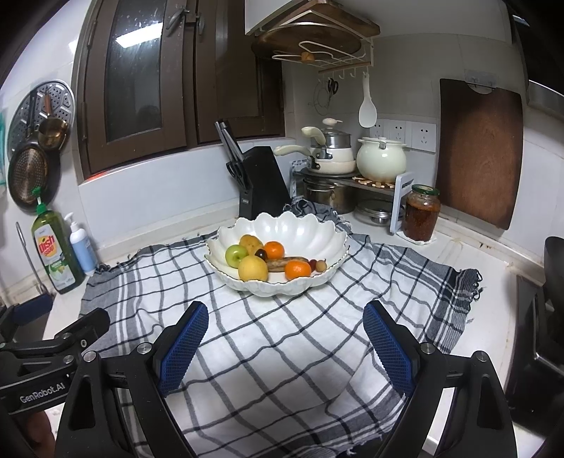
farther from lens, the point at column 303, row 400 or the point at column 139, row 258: point at column 139, row 258
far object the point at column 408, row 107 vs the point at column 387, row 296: point at column 408, row 107
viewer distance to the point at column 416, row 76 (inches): 17.3
